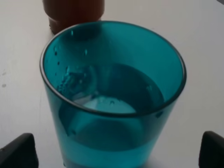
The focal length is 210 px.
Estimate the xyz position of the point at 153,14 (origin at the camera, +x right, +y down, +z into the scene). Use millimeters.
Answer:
(67, -114, 351)

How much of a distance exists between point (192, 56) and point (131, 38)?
0.577 ft

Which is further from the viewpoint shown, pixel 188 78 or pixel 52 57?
pixel 188 78

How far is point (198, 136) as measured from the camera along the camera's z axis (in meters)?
0.202

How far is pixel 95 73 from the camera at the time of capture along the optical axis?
15.3 cm

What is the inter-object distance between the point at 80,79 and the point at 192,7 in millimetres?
311

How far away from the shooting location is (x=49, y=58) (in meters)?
0.111

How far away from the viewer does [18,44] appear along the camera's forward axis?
26.5cm

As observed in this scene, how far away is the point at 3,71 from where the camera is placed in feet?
0.766

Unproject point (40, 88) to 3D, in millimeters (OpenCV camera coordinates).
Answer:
(-74, 4, 221)

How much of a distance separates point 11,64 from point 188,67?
20.9cm

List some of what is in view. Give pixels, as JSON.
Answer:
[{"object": "teal cup", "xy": [105, 133]}]

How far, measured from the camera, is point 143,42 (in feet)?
0.437

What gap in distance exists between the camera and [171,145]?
19.3 centimetres

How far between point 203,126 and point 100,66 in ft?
0.410

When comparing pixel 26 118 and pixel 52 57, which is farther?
pixel 26 118

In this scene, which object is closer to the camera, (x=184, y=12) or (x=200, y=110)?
(x=200, y=110)

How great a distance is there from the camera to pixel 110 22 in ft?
0.423
